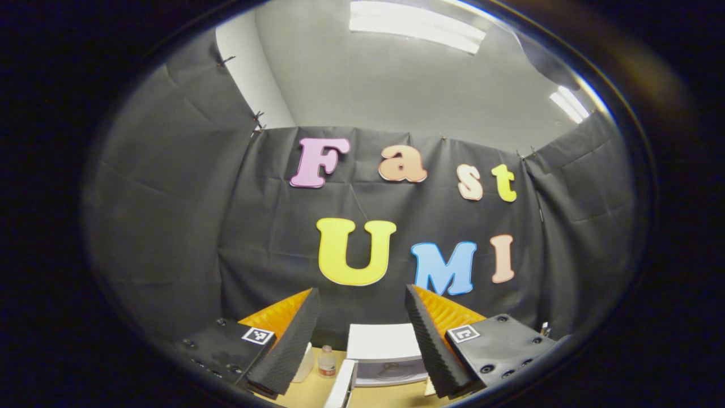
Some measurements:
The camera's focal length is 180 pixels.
Report the depth value at point (x=246, y=304). (in metres) Answer in JSON. Answer: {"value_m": 0.618}
Identify the one closer to the camera: point (x=460, y=289) or point (x=451, y=197). Answer in JSON. Answer: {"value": "point (x=460, y=289)"}
Is point (x=247, y=106) nearer to the camera than point (x=383, y=317), or the other way round? Answer in JSON. Answer: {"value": "point (x=383, y=317)"}
distance from camera to point (x=493, y=216), in metres? Answer in JSON. Answer: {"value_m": 0.854}
distance camera point (x=480, y=165)
(in metres) Answer in JSON. Answer: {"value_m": 0.963}
what's the real distance point (x=247, y=106) to point (x=383, y=317)
(in metres) Answer in JSON. Answer: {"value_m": 1.521}
